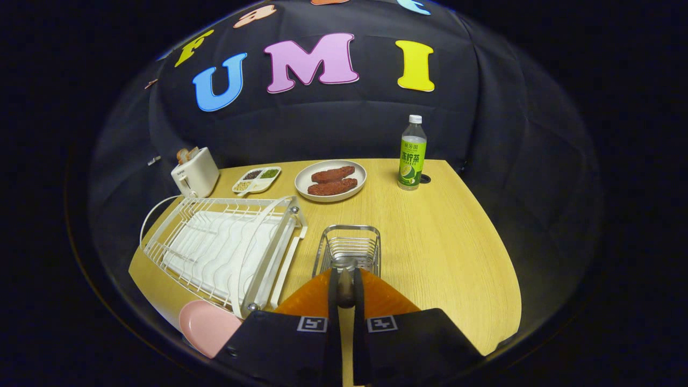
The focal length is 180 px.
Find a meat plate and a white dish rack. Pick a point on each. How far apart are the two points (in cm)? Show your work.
Meat plate: pixel (302, 181), depth ~ 49.4 cm
White dish rack: pixel (218, 242), depth ~ 31.0 cm
Gap in the image plane ~ 23.6 cm
Depth gap = 49.4 - 31.0 = 18.4 cm
Distance = sqrt(gap in the image plane**2 + depth gap**2) = sqrt(23.6**2 + 18.4**2) = 29.9 cm
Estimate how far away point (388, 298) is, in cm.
9.2
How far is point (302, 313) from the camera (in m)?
0.074
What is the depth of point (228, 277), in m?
0.239
